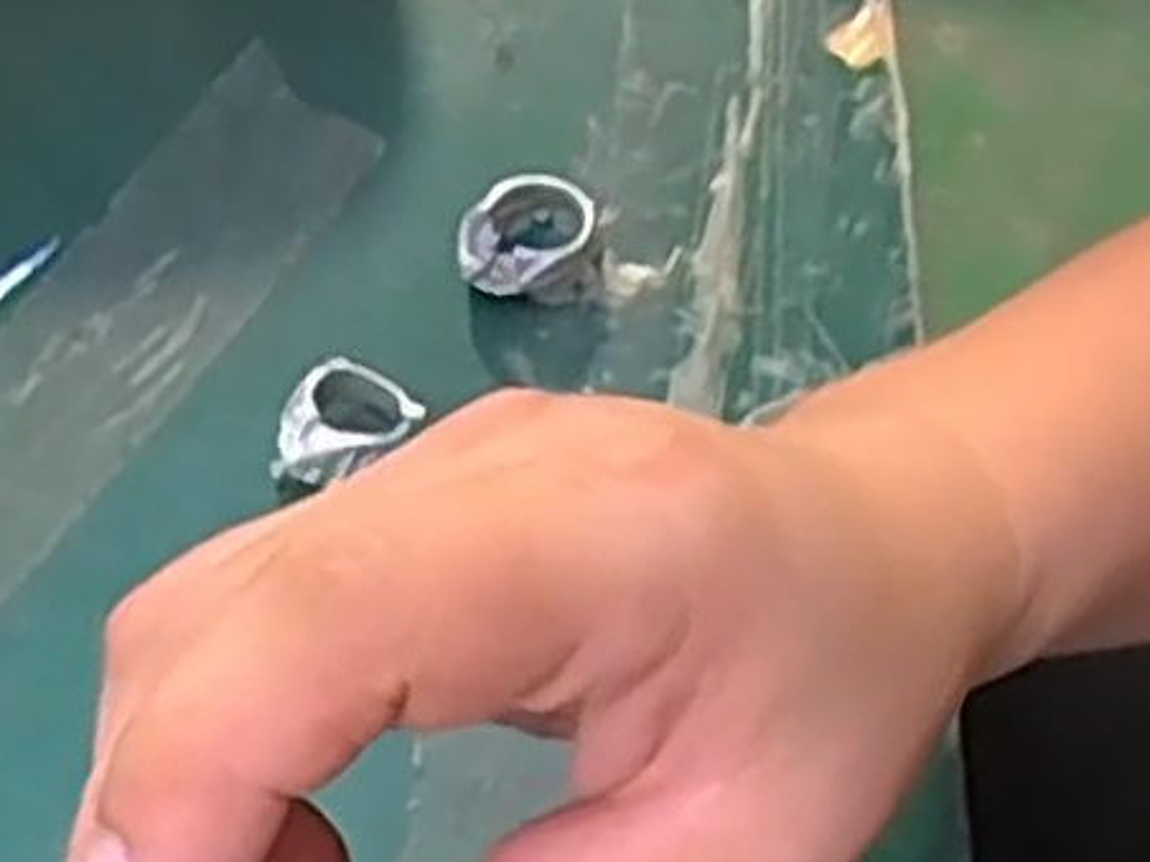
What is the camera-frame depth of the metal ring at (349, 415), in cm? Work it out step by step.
Opposite edges: (271, 476), (410, 394)
Physical size parallel to the image plane ~ 3.1 cm
Size in the image = sqrt((410 - 271)**2 + (476 - 394)**2) = 161 px
Focal length ~ 1740 px
Depth = focal length * physical size / size in the image = 1740 * 3.1 / 161 = 33.5 cm
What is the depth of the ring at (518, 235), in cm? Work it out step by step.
Opposite edges: (456, 234), (595, 234)
Physical size parallel to the image plane ~ 2.9 cm
Size in the image = 595 - 456 = 139 px
Depth = focal length * physical size / size in the image = 1740 * 2.9 / 139 = 36.3 cm
